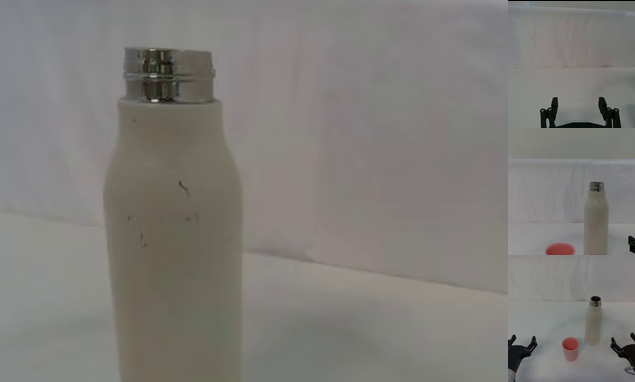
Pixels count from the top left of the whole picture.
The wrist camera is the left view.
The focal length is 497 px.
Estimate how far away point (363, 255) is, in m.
0.55
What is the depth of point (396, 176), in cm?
50.5
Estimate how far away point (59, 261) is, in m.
0.57
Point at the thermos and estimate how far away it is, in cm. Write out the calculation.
Pixel: (177, 261)
Edges: (109, 257), (241, 257)
Size in pixels = 241 - 109 = 132 px
True size: about 6.3 cm
Depth = focal length * true size / size in pixels = 497 * 6.3 / 132 = 23.7 cm
